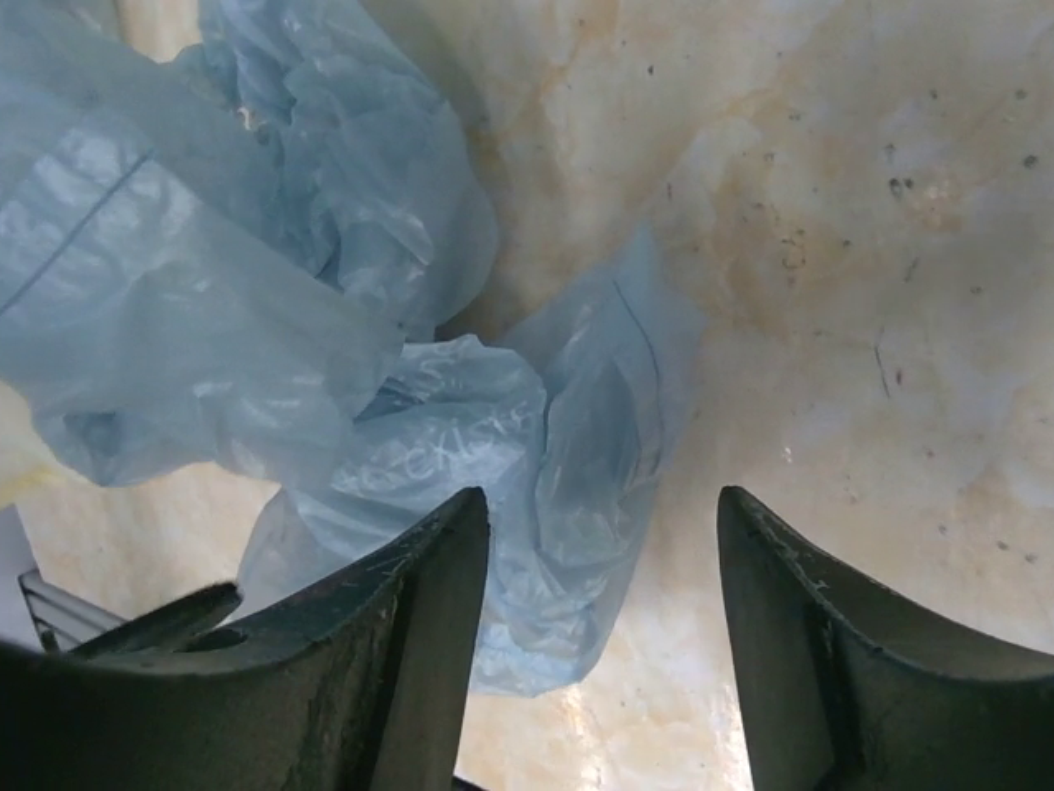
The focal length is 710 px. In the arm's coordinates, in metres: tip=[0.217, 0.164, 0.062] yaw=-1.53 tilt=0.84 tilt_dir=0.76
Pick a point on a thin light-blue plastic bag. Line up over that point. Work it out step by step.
Thin light-blue plastic bag: at (545, 419)
Where the gripper would land: (720, 435)
Gap right in the picture ~ -0.032 m
Gap up in the picture ~ 0.007 m
Picture right, in the arm's axes = (cos(yaw), sin(yaw)) = (cos(-1.53), sin(-1.53)) = (0.041, -0.999)
Picture up, in the arm's axes = (-sin(yaw), cos(yaw)) = (0.999, 0.041)
Move = gap right * picture right + gap up * picture up = -0.032 * (0.041, -0.999) + 0.007 * (0.999, 0.041) = (0.006, 0.032) m
Goal = tip + move = (0.217, 0.164) + (0.006, 0.032) = (0.223, 0.196) m
Distance to move = sqrt(0.006**2 + 0.032**2) = 0.033 m
Lined up already (within 0.02 m)? 0.033 >= 0.02, so no
